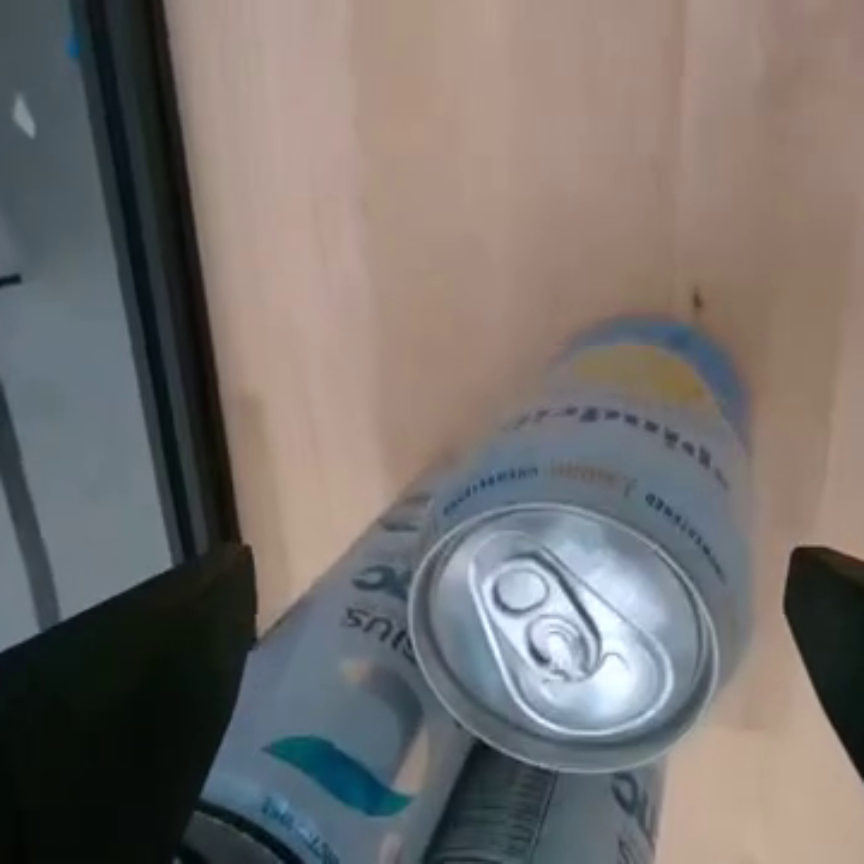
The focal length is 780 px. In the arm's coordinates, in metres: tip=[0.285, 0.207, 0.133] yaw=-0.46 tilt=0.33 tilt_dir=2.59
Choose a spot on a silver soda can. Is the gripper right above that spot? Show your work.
Silver soda can: at (584, 591)
Spot straight below the gripper: (569, 524)
Gap right in the image ≈ 0.003 m
Gap up in the image ≈ -0.011 m
Image right, in the arm's axes = (cos(yaw), sin(yaw)) = (cos(-0.46), sin(-0.46)) = (0.896, -0.444)
Image up, in the arm's axes = (-sin(yaw), cos(yaw)) = (0.444, 0.896)
Move = gap right · image right + gap up · image up = 0.003 · (0.896, -0.444) + (-0.011) · (0.444, 0.896) = (-0.002, -0.011) m
New position = tip + move = (0.285, 0.207) + (-0.002, -0.011) = (0.283, 0.196) m
Distance to move = √((-0.002)² + (-0.011)²) = 0.011 m
Lined up (within 0.02 m)? 0.011 < 0.02, so yes
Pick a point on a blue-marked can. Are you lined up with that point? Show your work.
Blue-marked can: at (344, 752)
Spot straight below the gripper: (569, 524)
Gap right in the image ≈ -0.037 m
Gap up in the image ≈ -0.045 m
Image right, in the arm's axes = (cos(yaw), sin(yaw)) = (cos(-0.46), sin(-0.46)) = (0.896, -0.444)
Image up, in the arm's axes = (-sin(yaw), cos(yaw)) = (0.444, 0.896)
Move = gap right · image right + gap up · image up = -0.037 · (0.896, -0.444) + (-0.045) · (0.444, 0.896) = (-0.053, -0.024) m
New position = tip + move = (0.285, 0.207) + (-0.053, -0.024) = (0.232, 0.183) m
Distance to move = √((-0.053)² + (-0.024)²) = 0.058 m
Lined up (within 0.02 m)? 0.058 ≥ 0.02, so no
